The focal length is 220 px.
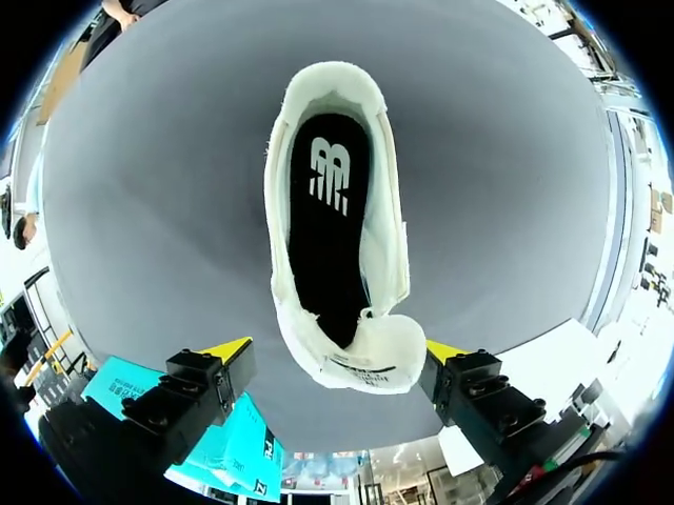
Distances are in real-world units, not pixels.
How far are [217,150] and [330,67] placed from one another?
160 mm

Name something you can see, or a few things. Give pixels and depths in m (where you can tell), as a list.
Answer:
- tongue (375, 347)
- shoe (338, 209): 0.167 m
- black insole (326, 231): 0.174 m

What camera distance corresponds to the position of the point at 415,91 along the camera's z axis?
16.7 centimetres

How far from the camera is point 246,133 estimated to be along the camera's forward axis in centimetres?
17.7

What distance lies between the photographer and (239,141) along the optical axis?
7.05 inches

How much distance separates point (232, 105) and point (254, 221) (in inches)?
4.90

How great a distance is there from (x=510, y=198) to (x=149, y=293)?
0.495m

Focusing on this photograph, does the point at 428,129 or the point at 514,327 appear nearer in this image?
the point at 428,129

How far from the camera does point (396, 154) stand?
0.190m

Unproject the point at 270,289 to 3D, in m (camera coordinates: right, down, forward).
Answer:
(-0.070, 0.035, 0.231)

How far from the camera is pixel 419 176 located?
0.647 feet

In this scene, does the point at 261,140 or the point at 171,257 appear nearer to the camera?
the point at 261,140

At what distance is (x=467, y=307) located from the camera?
253 millimetres

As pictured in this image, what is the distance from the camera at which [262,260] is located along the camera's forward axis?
0.721 feet

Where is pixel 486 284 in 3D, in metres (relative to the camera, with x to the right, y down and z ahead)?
(0.199, 0.035, 0.243)

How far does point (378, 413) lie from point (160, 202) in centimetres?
46.5

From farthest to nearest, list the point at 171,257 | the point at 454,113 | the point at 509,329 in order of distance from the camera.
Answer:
the point at 509,329 > the point at 171,257 > the point at 454,113

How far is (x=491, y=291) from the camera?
0.814 feet
